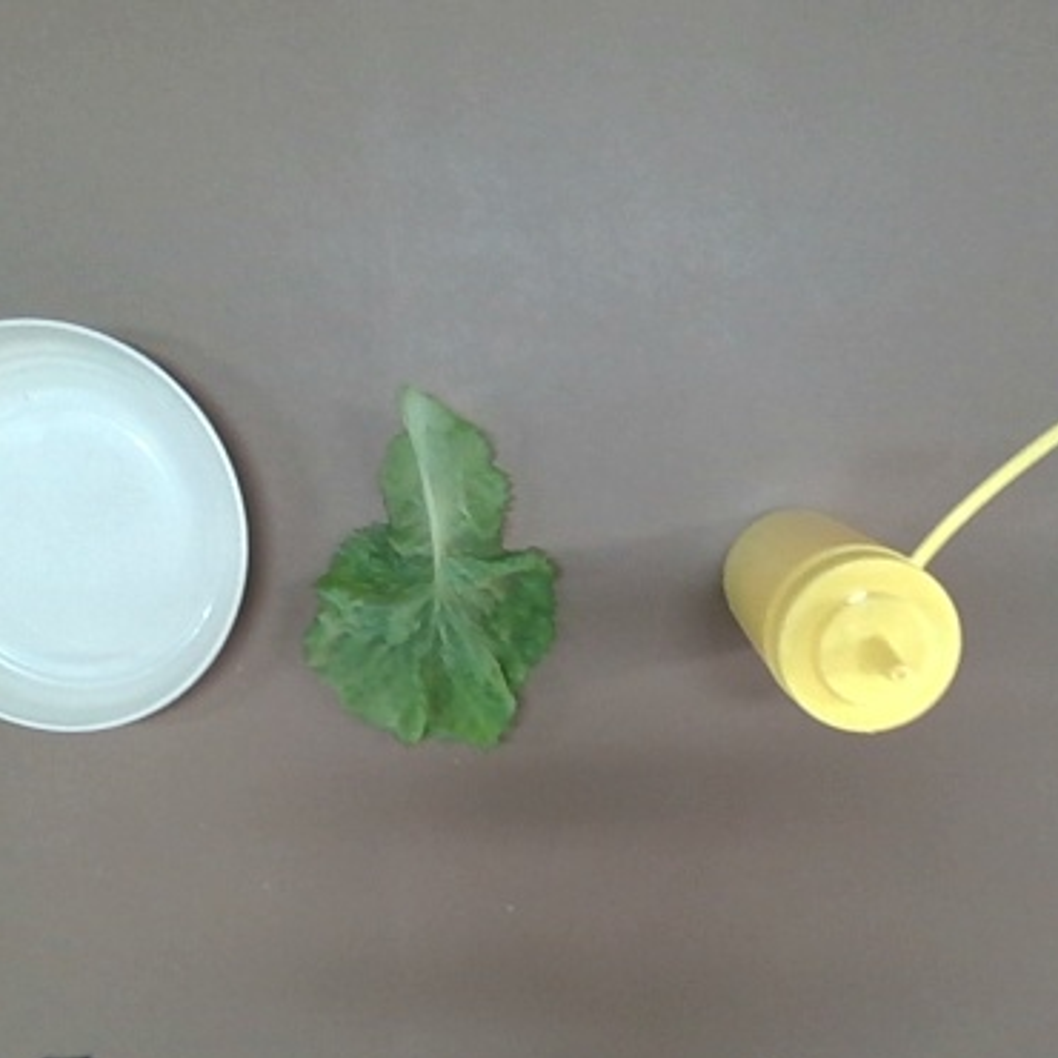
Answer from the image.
[INFO] more distant of the lettuce leaf / the yellow squeeze bottle: The lettuce leaf
[INFO] the lettuce leaf measured width: 11.0 centimeters
